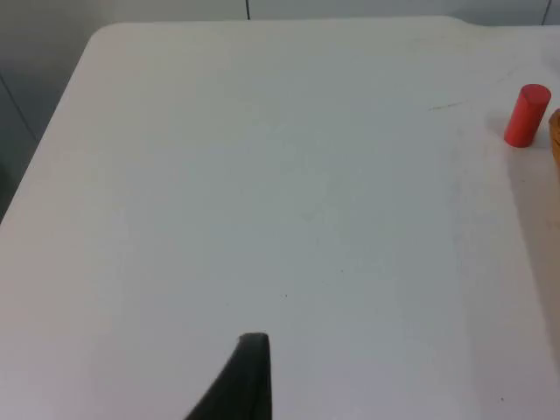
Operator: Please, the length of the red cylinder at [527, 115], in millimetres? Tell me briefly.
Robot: The true length of the red cylinder at [527, 115], not its pixel size, is 66 millimetres.
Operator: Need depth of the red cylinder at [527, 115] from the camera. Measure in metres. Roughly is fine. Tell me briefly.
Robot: The depth of the red cylinder at [527, 115] is 0.55 metres.
